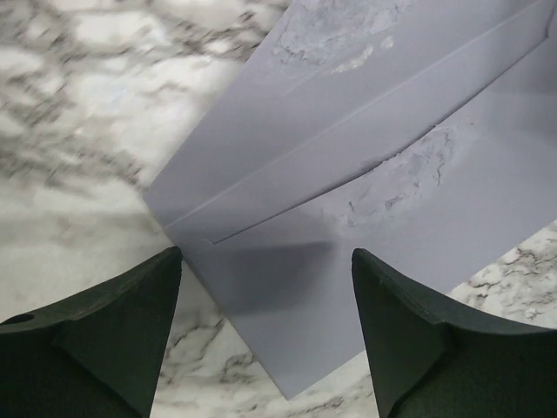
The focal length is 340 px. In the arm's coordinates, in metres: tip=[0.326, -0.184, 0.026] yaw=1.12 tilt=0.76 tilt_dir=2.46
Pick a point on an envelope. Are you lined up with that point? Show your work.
Envelope: pixel (383, 174)
Going straight down, the gripper lands at: (261, 249)
Offset right in the image ≈ 0.060 m
Offset up in the image ≈ 0.035 m
Image right, in the arm's axes = (cos(yaw), sin(yaw)) = (cos(1.12), sin(1.12)) = (0.436, 0.900)
Image up, in the arm's axes = (-sin(yaw), cos(yaw)) = (-0.900, 0.436)
Move = offset right * image right + offset up * image up = 0.060 * (0.436, 0.900) + 0.035 * (-0.900, 0.436) = (-0.005, 0.069) m
Target = tip + move = (0.326, -0.184) + (-0.005, 0.069) = (0.321, -0.115) m
Length of the move = sqrt((-0.005)^2 + 0.069^2) = 0.069 m
Lined up (within 0.02 m)? 0.069 >= 0.02, so no
